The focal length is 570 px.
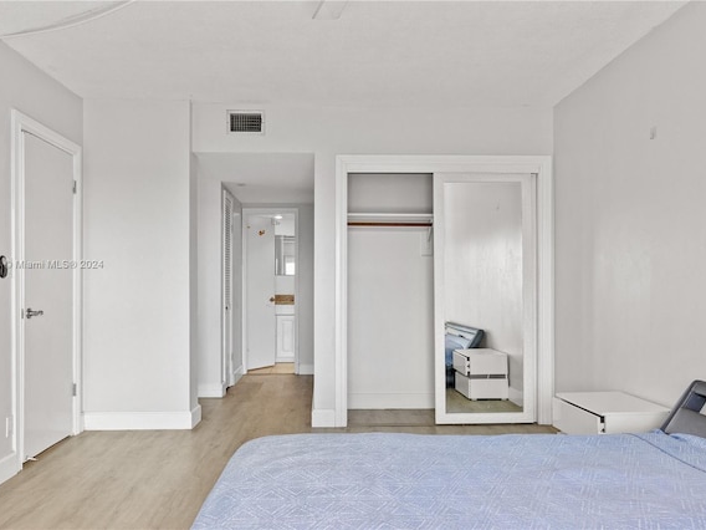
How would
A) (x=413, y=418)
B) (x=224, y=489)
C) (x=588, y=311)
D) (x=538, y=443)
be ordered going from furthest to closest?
(x=413, y=418), (x=588, y=311), (x=538, y=443), (x=224, y=489)

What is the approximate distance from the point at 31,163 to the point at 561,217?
3.81 m

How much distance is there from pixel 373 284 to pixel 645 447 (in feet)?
10.0

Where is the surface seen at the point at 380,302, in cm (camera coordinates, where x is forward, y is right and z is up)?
(519, 25, -34)

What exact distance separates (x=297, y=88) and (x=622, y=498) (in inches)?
135

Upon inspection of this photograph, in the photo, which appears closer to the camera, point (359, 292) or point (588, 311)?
point (588, 311)

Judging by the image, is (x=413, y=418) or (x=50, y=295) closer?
(x=50, y=295)

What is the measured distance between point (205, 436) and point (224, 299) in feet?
6.06

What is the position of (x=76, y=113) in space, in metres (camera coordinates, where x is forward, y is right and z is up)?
(4.33, -2.12, 1.16)

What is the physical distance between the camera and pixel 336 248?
462cm

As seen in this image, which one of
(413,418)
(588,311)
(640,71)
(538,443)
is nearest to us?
(538,443)

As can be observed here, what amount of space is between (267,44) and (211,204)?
2601 millimetres

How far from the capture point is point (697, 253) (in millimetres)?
2797

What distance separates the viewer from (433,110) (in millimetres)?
4690

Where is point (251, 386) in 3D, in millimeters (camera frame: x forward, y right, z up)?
(6350, -1133, -1354)

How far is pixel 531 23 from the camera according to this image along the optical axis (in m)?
3.16

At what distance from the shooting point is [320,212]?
465 cm

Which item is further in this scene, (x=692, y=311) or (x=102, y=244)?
(x=102, y=244)

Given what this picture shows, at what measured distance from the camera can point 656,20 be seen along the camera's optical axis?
3103 mm

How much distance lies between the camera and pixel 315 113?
4.65m

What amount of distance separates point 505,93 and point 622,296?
1802 mm

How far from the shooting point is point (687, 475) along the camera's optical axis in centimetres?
203

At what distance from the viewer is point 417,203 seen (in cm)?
523
